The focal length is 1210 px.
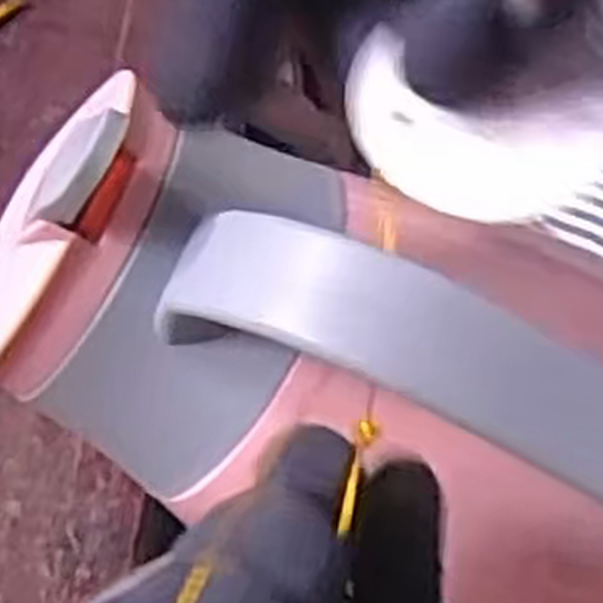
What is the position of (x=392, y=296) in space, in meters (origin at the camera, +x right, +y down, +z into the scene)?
(0.017, -0.001, 0.233)

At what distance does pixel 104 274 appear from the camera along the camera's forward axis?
0.275 meters

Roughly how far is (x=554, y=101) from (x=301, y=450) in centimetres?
9.0

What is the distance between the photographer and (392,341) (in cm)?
23.1

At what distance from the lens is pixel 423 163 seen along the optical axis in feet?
0.803

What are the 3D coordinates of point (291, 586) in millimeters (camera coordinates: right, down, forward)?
(-2, 45, 193)

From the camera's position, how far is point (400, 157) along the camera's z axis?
0.245 meters

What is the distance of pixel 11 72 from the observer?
39.4cm

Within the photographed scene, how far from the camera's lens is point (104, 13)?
40.1 cm

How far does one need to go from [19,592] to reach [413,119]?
0.633ft

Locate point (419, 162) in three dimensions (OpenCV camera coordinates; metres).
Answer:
(0.024, -0.028, 0.245)

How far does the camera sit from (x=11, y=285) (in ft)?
0.925

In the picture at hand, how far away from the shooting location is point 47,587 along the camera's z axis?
0.352m

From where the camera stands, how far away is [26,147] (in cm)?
38.5
